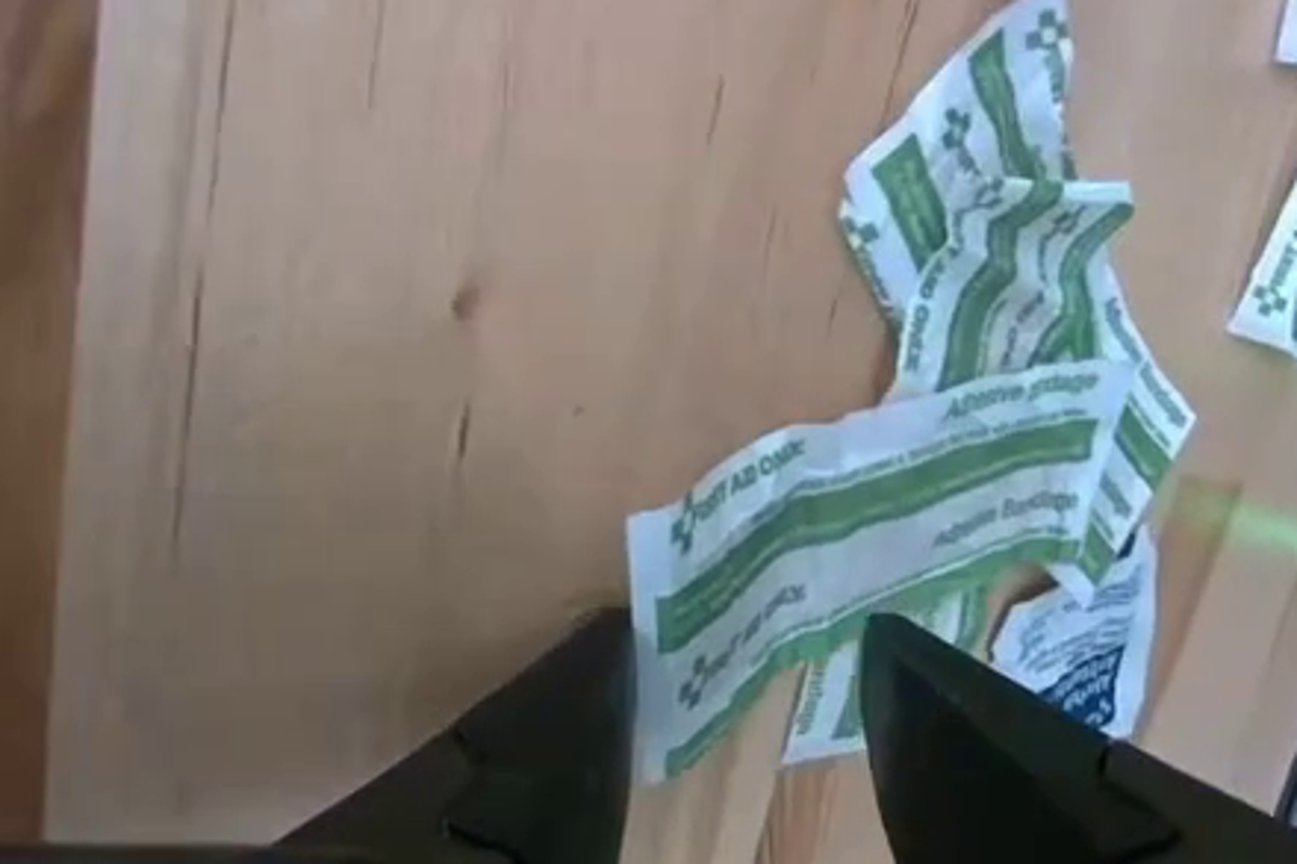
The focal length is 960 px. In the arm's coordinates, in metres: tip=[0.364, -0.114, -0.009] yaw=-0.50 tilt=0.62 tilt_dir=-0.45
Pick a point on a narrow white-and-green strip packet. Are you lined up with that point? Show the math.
Narrow white-and-green strip packet: pixel (871, 511)
Where the gripper would land if lowered vertically: (711, 651)
Error right in the image ≈ 0.026 m
Error up in the image ≈ 0.013 m
Image right, in the arm's axes = (cos(yaw), sin(yaw)) = (cos(-0.50), sin(-0.50)) = (0.878, -0.479)
Image up, in the arm's axes = (-sin(yaw), cos(yaw)) = (0.479, 0.878)
Move = error right × image right + error up × image up = 0.026 × (0.878, -0.479) + 0.013 × (0.479, 0.878) = (0.029, -0.001) m
Goal = tip + move = (0.364, -0.114) + (0.029, -0.001) = (0.393, -0.115) m
Length of the move = √(0.029² + (-0.001)²) = 0.029 m
Lined up (within 0.02 m)? 0.029 ≥ 0.02, so no
